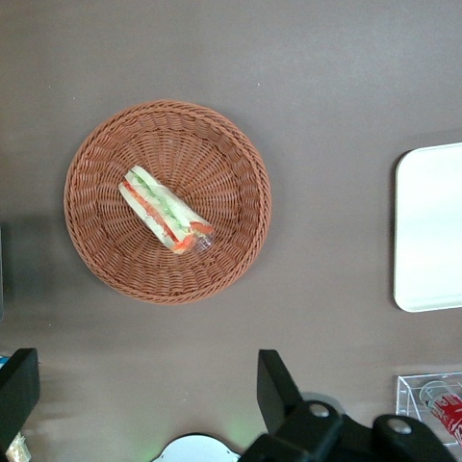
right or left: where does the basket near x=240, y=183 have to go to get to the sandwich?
left
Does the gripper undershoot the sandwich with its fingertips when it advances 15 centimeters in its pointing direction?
yes
